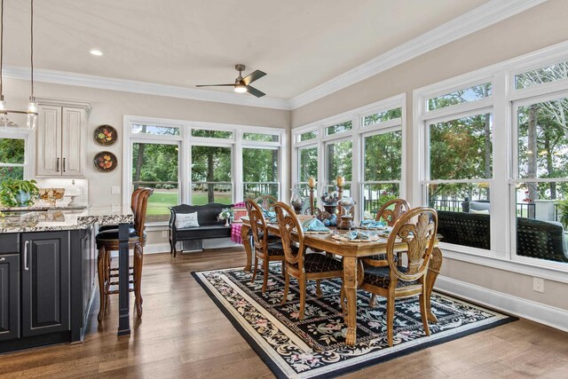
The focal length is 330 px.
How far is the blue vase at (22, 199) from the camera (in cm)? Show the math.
Edge pixels: (15, 198), (31, 198)
Actual span ≈ 18.1 cm
Span in the image = 31 − 15 = 16 px
Depth = focal length × actual span / span in the image = 330 × 18.1 / 16 = 373.3 cm
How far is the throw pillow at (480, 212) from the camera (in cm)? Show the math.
Edge pixels: (469, 211), (489, 212)
Actual span ≈ 20.7 cm
Span in the image = √((489 − 469)² + (212 − 211)²) = 20 px
Depth = focal length × actual span / span in the image = 330 × 20.7 / 20 = 341.6 cm
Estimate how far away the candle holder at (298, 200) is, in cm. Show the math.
Edge pixels: (290, 188), (303, 210)
Actual span ≈ 31.1 cm
Span in the image = √((303 − 290)² + (210 − 188)²) = 26 px
Depth = focal length × actual span / span in the image = 330 × 31.1 / 26 = 394.7 cm
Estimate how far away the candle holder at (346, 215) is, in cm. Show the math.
Edge pixels: (346, 197), (346, 229)
Actual span ≈ 32.4 cm
Span in the image = 229 − 197 = 32 px
Depth = focal length × actual span / span in the image = 330 × 32.4 / 32 = 334.1 cm
